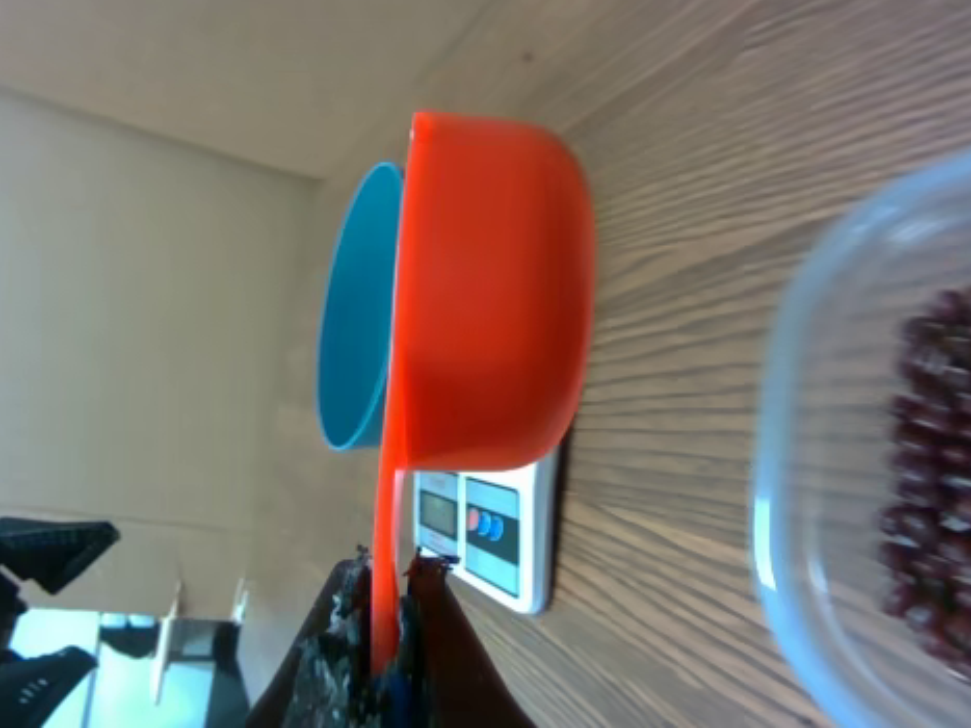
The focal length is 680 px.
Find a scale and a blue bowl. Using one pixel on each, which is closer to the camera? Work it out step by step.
Scale: pixel (483, 510), depth ≈ 38.2 cm
Blue bowl: pixel (358, 302), depth ≈ 47.1 cm
Comparison: 38.2 < 47.1
Answer: scale
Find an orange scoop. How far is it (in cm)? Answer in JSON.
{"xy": [497, 236], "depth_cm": 9.5}
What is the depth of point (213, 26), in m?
0.69
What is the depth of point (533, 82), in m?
0.47
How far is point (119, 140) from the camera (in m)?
1.02
